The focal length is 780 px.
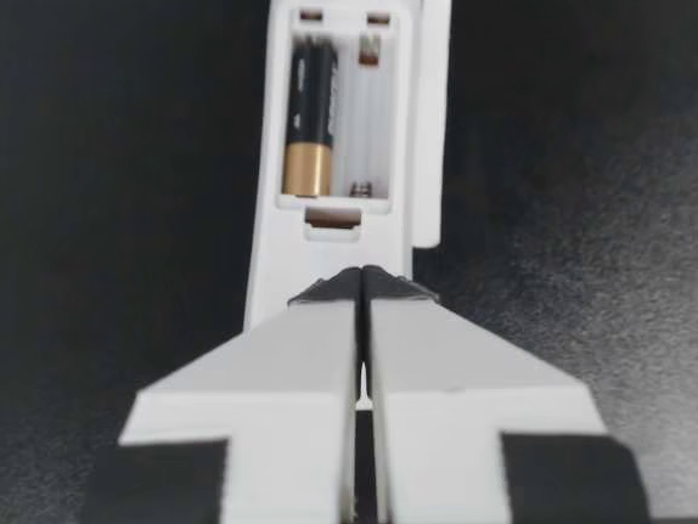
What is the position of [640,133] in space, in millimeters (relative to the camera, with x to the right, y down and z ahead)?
(93, -41, 244)

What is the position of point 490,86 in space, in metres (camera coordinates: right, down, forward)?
(0.046, -0.057, 0.249)

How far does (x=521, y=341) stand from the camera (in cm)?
23.3

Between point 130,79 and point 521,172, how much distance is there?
0.128 meters

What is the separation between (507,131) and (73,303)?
0.473ft

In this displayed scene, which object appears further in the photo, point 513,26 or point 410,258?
point 513,26

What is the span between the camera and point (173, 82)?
24.9 centimetres

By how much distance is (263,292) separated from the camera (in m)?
0.211

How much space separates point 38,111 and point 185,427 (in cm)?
21.2

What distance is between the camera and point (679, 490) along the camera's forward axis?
22.4 centimetres

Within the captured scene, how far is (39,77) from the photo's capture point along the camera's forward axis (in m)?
0.250

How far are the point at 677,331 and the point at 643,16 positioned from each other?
10.4 cm

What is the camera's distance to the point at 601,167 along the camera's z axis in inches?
9.55

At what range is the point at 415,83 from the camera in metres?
0.235

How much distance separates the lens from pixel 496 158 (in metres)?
0.244

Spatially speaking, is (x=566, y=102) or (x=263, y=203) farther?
(x=566, y=102)

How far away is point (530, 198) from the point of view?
241mm

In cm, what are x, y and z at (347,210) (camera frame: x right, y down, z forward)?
(-0.1, -1.4, 21.8)

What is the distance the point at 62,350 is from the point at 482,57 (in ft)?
0.523

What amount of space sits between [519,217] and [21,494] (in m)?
0.169
